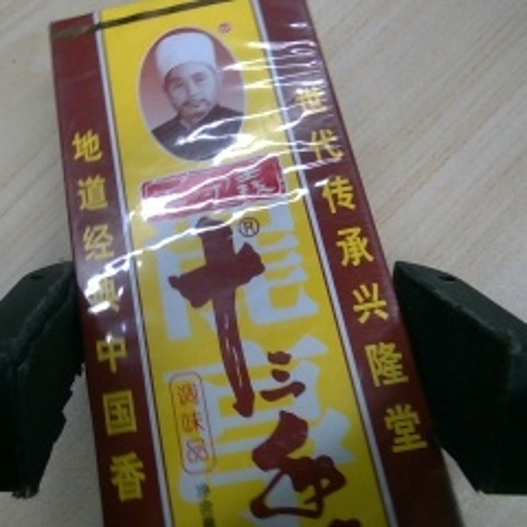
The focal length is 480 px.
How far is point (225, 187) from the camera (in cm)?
9.7
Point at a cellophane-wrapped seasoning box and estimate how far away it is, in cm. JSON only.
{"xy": [244, 319], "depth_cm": 8.9}
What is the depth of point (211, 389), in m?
0.085
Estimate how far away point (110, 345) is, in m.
0.081
